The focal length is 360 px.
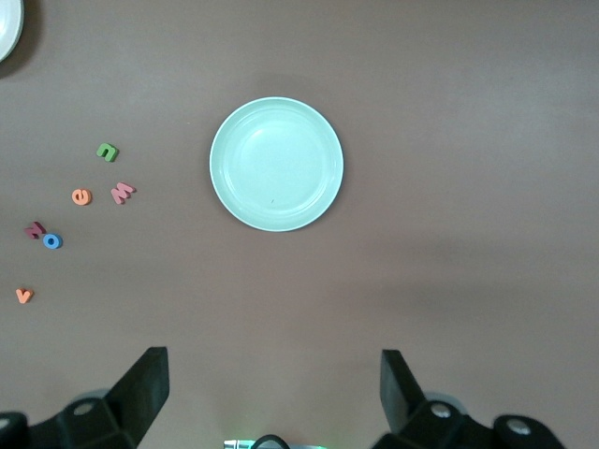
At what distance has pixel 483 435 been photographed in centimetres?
10.1

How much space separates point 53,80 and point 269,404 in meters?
0.637

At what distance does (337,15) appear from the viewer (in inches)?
20.37

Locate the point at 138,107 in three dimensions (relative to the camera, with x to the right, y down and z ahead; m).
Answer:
(-0.249, -0.181, 0.547)

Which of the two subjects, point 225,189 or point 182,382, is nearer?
point 225,189

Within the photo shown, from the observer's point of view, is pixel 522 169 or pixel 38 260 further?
pixel 38 260

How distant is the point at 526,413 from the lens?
2.127ft

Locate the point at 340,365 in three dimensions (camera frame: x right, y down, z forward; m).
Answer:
(0.067, 0.245, 0.634)

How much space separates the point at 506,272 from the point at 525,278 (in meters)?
0.034

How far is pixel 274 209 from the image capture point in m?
0.573

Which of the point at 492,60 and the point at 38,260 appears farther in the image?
the point at 38,260

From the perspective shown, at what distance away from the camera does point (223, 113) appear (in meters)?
0.548

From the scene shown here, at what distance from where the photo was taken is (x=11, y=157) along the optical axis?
0.564 metres

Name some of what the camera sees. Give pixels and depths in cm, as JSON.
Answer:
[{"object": "green plate", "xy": [276, 164], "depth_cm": 55.9}]

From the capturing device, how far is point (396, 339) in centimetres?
62.2

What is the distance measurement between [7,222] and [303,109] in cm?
51.3

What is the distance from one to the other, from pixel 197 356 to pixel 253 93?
454 millimetres

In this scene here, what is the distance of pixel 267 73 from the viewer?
535 mm
